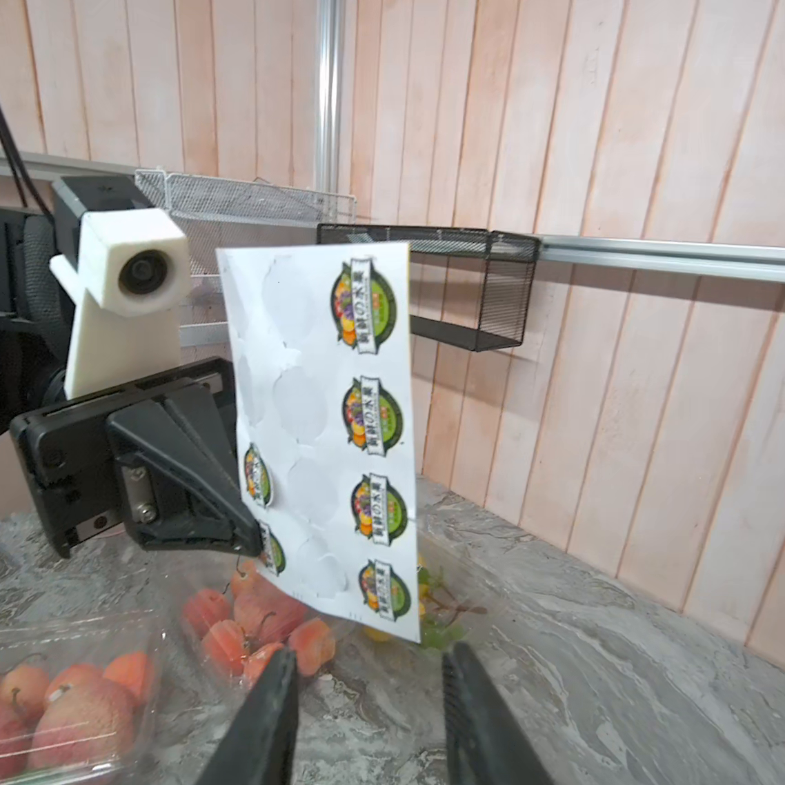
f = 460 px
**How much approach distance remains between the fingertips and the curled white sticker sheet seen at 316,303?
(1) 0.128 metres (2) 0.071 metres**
2

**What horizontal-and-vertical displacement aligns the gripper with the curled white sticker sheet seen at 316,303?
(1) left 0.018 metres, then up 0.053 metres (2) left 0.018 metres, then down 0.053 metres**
1

